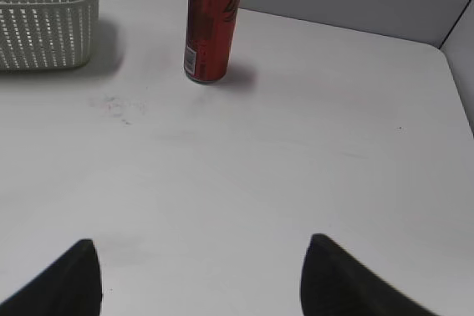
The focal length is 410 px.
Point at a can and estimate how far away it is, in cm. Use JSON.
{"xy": [208, 38], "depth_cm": 45.7}
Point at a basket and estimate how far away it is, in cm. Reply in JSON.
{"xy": [18, 34], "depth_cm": 43.4}
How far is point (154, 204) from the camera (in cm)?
38.6
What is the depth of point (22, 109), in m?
0.446
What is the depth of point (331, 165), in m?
0.441
